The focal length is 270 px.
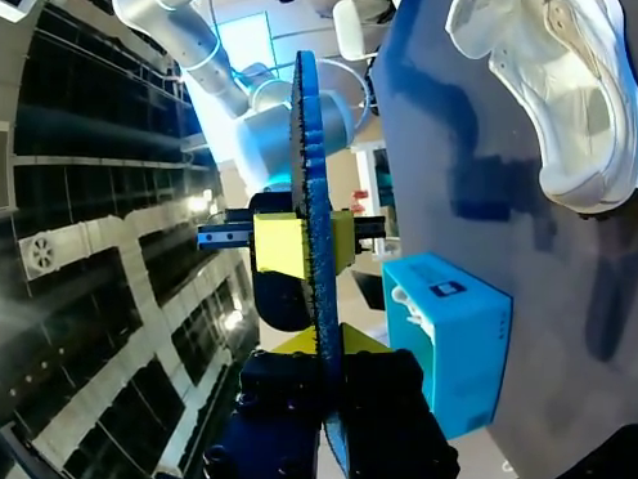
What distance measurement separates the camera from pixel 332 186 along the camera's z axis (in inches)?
92.72

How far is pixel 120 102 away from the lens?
3.245m

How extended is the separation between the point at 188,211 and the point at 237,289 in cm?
229.8

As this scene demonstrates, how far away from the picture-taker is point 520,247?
12.01 inches

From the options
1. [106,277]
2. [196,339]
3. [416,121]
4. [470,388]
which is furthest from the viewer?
[196,339]

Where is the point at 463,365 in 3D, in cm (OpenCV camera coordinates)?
(22.1, 20.0, 34.9)

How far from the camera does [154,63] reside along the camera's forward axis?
3.887 meters

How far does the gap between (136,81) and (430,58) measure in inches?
212.20

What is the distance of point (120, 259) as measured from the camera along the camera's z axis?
333.1cm

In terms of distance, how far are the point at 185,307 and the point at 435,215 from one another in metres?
5.114

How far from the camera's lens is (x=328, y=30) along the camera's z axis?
153.9 centimetres

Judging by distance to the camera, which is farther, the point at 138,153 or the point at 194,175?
the point at 194,175

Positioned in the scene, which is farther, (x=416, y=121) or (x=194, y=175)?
(x=194, y=175)

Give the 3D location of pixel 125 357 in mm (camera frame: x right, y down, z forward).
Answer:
(-2885, 1798, 3011)

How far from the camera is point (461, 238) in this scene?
49.5cm

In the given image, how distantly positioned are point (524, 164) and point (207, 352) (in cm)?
588.8

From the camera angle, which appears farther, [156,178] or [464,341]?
[156,178]

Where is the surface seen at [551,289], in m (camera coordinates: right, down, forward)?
(0.287, 0.069, 0.244)

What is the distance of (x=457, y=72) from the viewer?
354mm

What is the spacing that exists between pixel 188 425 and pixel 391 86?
5.605 m

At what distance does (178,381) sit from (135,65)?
18.991 ft

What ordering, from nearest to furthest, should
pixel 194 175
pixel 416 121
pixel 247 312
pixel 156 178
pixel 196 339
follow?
pixel 416 121, pixel 156 178, pixel 196 339, pixel 194 175, pixel 247 312

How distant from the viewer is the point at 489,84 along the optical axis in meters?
0.284
